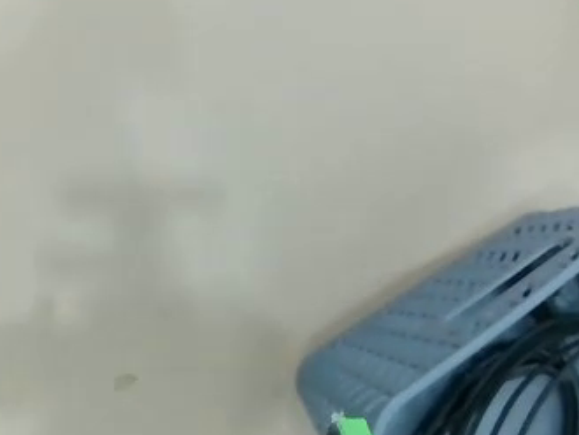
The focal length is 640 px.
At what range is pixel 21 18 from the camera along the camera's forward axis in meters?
0.31

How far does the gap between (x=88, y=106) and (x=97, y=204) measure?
52mm

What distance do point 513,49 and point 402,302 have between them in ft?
0.60

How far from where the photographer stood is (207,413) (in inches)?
13.09

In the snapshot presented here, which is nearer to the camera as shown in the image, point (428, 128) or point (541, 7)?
point (428, 128)

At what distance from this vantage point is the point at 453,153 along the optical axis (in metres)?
0.38

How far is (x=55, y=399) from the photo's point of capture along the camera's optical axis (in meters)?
0.31

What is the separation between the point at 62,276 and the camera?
1.026ft

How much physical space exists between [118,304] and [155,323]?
0.072 ft

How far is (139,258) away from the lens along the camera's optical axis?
12.79 inches

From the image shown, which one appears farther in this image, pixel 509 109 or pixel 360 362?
pixel 509 109

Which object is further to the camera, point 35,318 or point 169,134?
point 169,134

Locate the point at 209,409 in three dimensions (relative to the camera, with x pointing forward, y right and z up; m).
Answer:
(0.333, -0.042, -0.104)

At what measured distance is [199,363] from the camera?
332mm

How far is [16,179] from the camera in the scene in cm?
30.8

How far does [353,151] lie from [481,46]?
4.65 inches

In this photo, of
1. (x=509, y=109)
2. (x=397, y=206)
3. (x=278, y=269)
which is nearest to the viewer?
(x=278, y=269)

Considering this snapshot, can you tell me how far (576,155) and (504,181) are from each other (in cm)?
6.8

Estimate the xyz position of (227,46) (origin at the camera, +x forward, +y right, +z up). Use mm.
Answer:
(343, -33, 94)

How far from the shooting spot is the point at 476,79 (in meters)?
0.39

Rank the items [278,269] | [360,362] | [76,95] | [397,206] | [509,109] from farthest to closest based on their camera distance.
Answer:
[509,109], [397,206], [278,269], [76,95], [360,362]

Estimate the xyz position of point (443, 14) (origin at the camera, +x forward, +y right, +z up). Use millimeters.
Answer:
(384, 99, 127)

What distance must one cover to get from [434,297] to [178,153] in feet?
0.51
